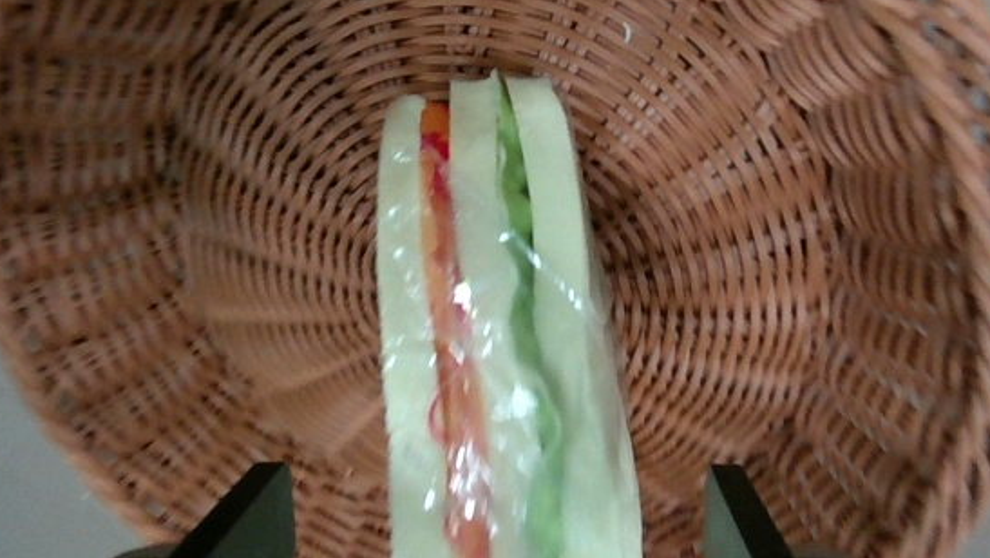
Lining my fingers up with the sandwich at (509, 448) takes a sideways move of 0.2 cm to the right.
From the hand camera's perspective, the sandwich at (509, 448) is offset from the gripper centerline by 1.4 cm up.
